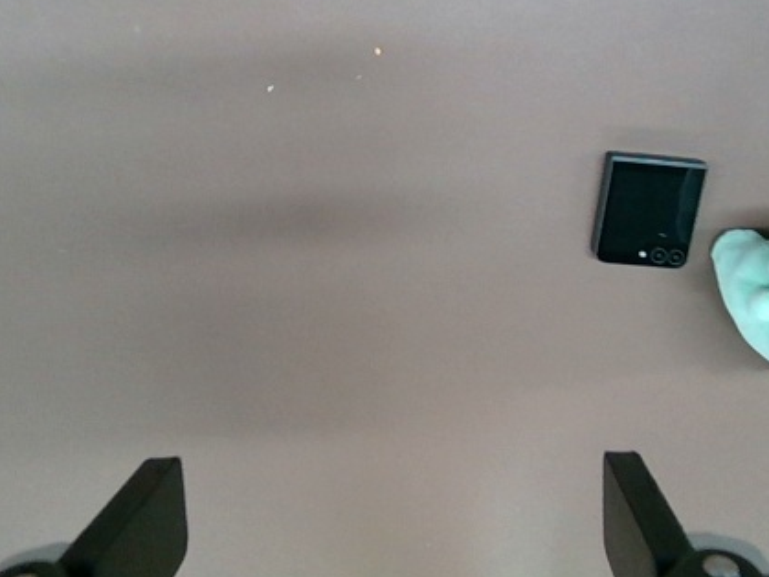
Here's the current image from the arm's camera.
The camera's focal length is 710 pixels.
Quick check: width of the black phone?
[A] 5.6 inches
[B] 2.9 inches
[B]

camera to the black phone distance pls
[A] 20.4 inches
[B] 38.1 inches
[A]

